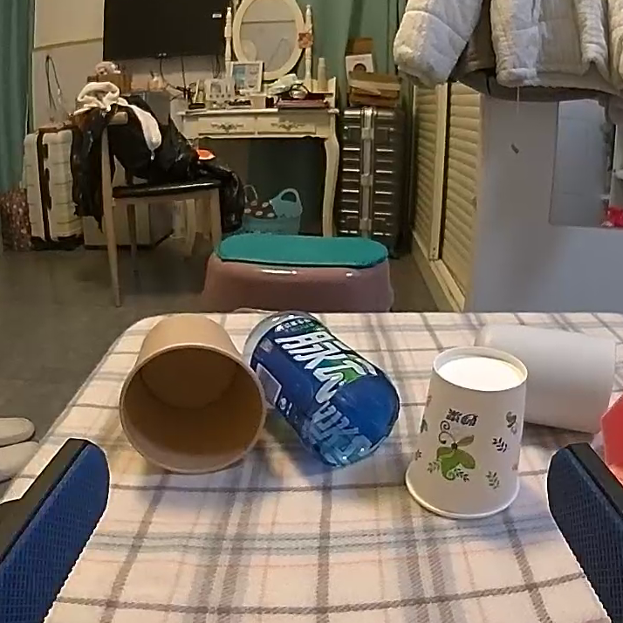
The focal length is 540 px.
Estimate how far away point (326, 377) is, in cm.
30.8
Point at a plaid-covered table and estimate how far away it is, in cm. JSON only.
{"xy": [330, 586], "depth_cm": 23.4}
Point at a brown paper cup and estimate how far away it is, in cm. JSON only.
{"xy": [192, 394], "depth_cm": 37.9}
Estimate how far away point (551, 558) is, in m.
0.242
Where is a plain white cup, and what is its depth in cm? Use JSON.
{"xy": [557, 377], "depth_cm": 33.3}
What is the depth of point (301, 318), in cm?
38.1
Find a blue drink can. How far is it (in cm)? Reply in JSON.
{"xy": [323, 387], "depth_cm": 30.4}
